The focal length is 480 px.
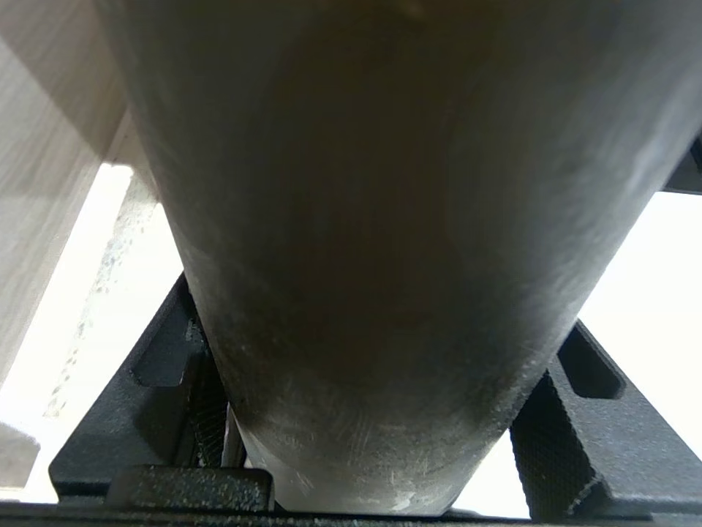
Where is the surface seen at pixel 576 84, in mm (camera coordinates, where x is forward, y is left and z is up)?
(49, -23, 18)

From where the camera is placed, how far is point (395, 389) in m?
0.083

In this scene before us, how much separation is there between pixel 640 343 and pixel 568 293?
14.7cm

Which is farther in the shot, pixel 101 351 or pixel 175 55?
pixel 101 351

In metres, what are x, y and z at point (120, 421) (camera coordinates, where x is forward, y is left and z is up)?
(0.092, 0.046, -0.032)

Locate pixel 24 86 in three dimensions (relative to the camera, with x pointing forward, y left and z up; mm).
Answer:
(197, 141, 77)

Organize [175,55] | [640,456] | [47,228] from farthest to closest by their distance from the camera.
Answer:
[47,228]
[640,456]
[175,55]

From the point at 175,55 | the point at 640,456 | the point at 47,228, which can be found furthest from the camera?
the point at 47,228

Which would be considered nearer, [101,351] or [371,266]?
[371,266]

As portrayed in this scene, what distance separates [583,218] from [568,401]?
0.055 meters

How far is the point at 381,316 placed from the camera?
0.071 m

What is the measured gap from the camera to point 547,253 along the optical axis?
6.5 cm

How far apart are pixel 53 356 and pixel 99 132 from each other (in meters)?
0.132

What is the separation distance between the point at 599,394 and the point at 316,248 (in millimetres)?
84

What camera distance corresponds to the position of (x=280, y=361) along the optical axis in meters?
0.083

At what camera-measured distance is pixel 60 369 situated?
8.35 inches

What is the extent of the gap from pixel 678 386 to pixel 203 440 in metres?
0.175

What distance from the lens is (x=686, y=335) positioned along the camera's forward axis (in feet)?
0.646

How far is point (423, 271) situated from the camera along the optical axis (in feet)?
0.211

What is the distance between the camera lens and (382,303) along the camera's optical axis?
0.069m

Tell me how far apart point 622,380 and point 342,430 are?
65 millimetres

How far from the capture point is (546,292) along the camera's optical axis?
7.2 centimetres

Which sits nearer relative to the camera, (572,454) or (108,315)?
(572,454)
